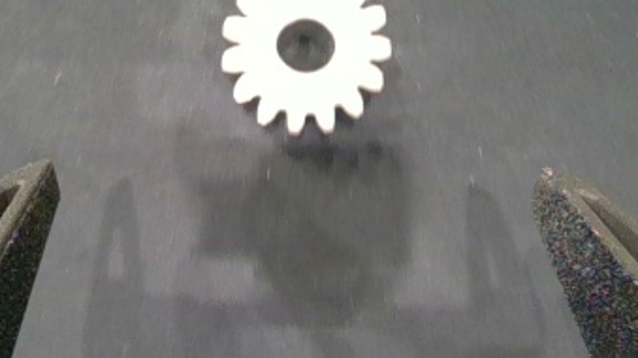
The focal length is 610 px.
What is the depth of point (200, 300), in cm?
18.2
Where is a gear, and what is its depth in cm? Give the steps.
Location: (305, 53)
Edges: (232, 46), (390, 46)
Size in pixels = 390 - 232 = 158 px
Real size: about 4.0 cm
Distance from the camera = focal length * real size / size in pixels = 610 * 4.0 / 158 = 15.4 cm
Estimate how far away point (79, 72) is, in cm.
17.9
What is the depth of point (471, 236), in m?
0.179
